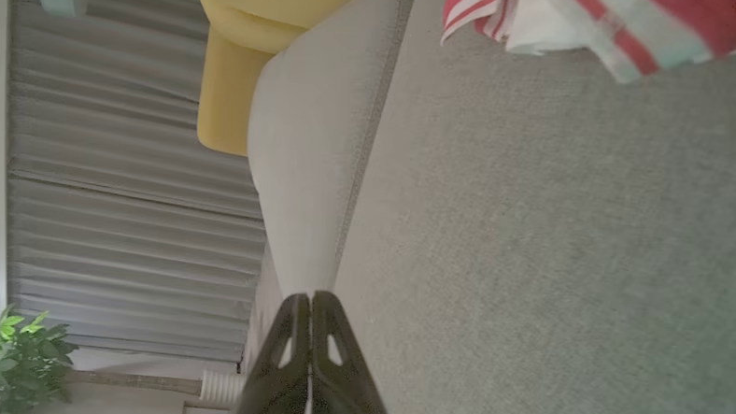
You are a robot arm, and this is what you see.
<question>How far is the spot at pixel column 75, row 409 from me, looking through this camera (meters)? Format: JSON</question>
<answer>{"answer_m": 2.94}</answer>
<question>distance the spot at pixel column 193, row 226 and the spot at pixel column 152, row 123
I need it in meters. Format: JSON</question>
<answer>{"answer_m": 0.84}</answer>
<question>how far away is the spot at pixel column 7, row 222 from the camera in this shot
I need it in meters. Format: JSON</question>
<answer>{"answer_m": 3.22}</answer>
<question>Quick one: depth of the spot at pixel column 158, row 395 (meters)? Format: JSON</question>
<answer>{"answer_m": 3.32}</answer>
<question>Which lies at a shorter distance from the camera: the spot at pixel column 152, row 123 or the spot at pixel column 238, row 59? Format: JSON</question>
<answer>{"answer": "spot at pixel column 238, row 59"}</answer>
